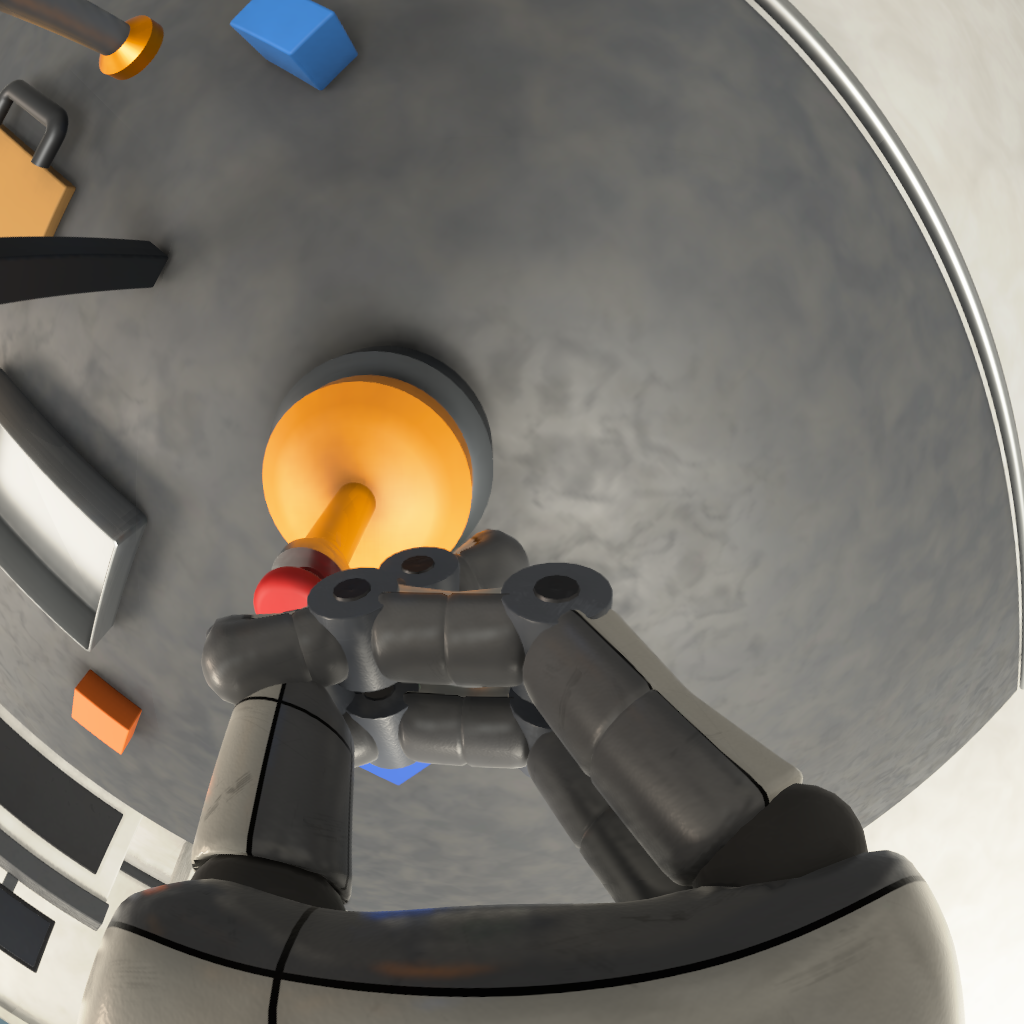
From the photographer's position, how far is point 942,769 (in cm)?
214.3

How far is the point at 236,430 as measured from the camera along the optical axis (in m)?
0.250

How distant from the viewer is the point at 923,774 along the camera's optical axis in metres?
0.538

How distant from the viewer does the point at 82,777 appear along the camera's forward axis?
1.508 metres

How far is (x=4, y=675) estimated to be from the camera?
1.124ft

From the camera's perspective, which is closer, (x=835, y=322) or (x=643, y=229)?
(x=643, y=229)

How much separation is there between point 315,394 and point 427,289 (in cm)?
8.5

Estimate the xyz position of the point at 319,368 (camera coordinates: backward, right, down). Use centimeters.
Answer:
(-21.0, -9.2, -6.9)

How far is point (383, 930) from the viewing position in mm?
27

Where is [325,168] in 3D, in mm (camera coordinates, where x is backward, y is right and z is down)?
(-193, -98, -180)

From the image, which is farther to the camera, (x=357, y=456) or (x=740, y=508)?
(x=740, y=508)

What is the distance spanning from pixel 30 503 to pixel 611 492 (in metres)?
0.457

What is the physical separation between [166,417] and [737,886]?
33.1cm

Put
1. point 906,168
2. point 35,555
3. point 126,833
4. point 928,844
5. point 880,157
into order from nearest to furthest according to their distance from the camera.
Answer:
point 906,168
point 35,555
point 880,157
point 126,833
point 928,844

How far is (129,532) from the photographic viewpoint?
0.810 feet

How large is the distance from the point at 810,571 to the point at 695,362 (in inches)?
7.53

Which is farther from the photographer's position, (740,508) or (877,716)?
(877,716)

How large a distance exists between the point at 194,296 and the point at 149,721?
0.414 metres

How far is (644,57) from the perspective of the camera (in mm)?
171

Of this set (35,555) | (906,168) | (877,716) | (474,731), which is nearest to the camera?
(474,731)

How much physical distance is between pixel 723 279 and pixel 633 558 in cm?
17.9

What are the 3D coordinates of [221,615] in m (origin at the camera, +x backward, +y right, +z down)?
(-0.305, -0.215, 0.077)

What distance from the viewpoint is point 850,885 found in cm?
2.2
